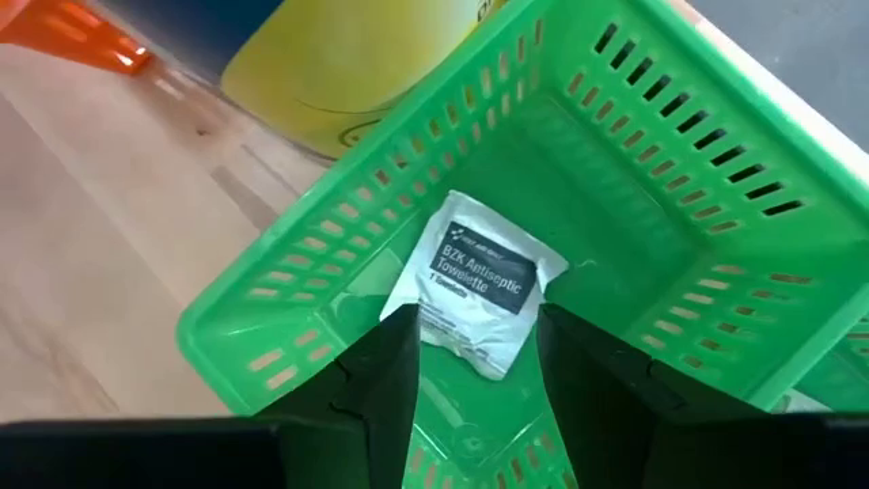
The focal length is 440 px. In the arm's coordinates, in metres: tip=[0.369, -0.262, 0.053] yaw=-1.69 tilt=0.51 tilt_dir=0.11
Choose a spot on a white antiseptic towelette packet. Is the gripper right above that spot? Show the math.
White antiseptic towelette packet: at (471, 283)
Spot straight below the gripper: (488, 315)
Error right in the picture ≈ -0.007 m
Error up in the picture ≈ 0.012 m
Picture right, in the arm's axes = (cos(yaw), sin(yaw)) = (cos(-1.69), sin(-1.69)) = (-0.119, -0.993)
Picture up, in the arm's axes = (-sin(yaw), cos(yaw)) = (0.993, -0.119)
Move = error right × picture right + error up × picture up = -0.007 × (-0.119, -0.993) + 0.012 × (0.993, -0.119) = (0.013, 0.006) m
New position = tip + move = (0.369, -0.262) + (0.013, 0.006) = (0.382, -0.256) m
Distance to move = √(0.013² + 0.006²) = 0.014 m
Lined up (within 0.02 m)? 0.014 < 0.02, so yes
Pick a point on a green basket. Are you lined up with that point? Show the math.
Green basket: at (638, 258)
Spot straight below the gripper: (488, 315)
Error right in the picture ≈ 0.055 m
Error up in the picture ≈ 0.021 m
Picture right, in the arm's axes = (cos(yaw), sin(yaw)) = (cos(-1.69), sin(-1.69)) = (-0.119, -0.993)
Picture up, in the arm's axes = (-sin(yaw), cos(yaw)) = (0.993, -0.119)
Move = error right × picture right + error up × picture up = 0.055 × (-0.119, -0.993) + 0.021 × (0.993, -0.119) = (0.014, -0.057) m
New position = tip + move = (0.369, -0.262) + (0.014, -0.057) = (0.383, -0.319) m
Distance to move = √(0.014² + (-0.057)²) = 0.059 m
Lined up (within 0.02 m)? 0.059 ≥ 0.02, so no
